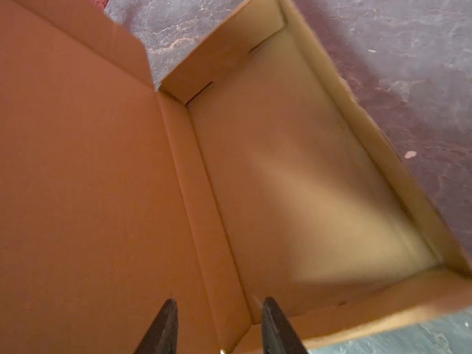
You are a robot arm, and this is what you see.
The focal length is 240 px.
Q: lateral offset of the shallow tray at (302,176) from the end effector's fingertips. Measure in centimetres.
Right 8.6 cm.
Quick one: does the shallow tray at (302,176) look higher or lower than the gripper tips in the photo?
Higher.
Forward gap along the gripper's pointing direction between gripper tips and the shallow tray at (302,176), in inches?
5.6 in.
